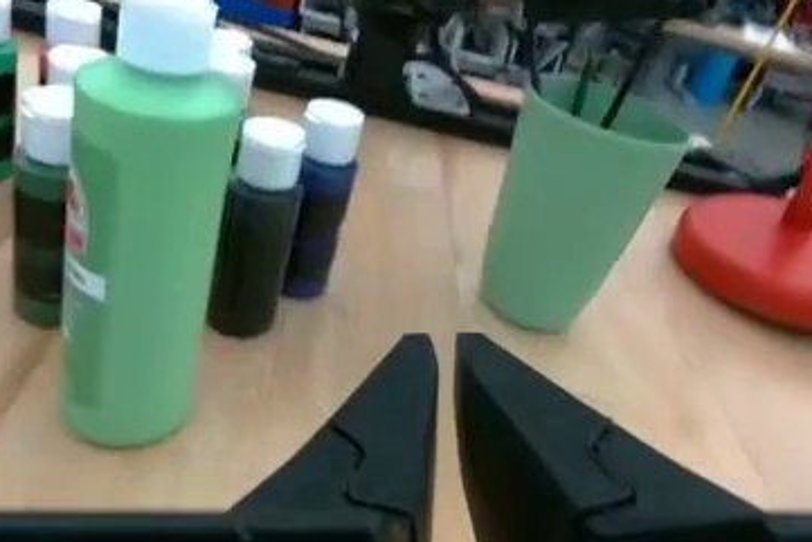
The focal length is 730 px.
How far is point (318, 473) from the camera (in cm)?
6.4
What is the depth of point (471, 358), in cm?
9.4
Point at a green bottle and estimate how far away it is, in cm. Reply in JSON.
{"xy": [158, 111], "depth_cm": 20.3}
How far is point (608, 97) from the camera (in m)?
0.396
